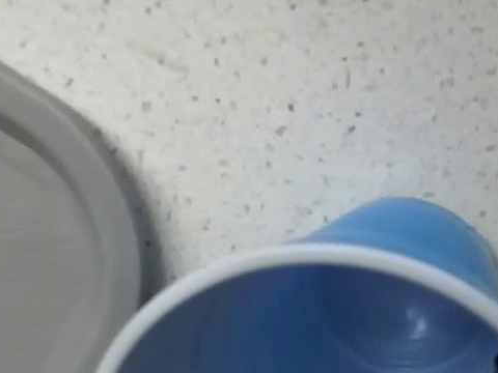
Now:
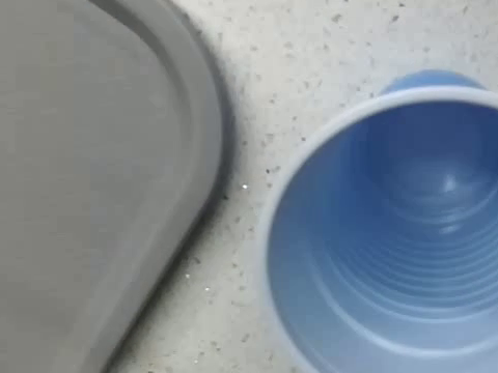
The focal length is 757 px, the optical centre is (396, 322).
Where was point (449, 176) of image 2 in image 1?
[421, 319]
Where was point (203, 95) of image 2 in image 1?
[116, 225]
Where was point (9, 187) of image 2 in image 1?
out of view
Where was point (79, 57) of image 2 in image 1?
out of view
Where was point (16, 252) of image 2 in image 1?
out of view
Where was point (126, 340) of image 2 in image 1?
out of view
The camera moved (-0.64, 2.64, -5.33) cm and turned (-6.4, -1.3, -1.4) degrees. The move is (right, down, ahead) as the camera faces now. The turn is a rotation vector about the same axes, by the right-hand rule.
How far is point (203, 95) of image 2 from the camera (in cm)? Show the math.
Match in image 1: (116, 225)
Lens distortion: small
With the camera's turn undone = (116, 225) rotated by (6.4, 1.3, 1.4) degrees = (133, 132)
Parallax in x = 133 − 203 = -70 px
Pixels from centre = 133 − 396 = -263 px
Depth = (focal length × move right − pixels from centre × move ahead) / parallax = (757 × (-0.64) − (-263) × (-5.33)) / (-70) = (-484.48 − 1401.79) / (-70) = -1886.27 / (-70) = 26.9 cm
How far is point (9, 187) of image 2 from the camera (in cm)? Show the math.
Match in image 1: out of view, so can't triangulate
Depth ≈ 30.1 cm
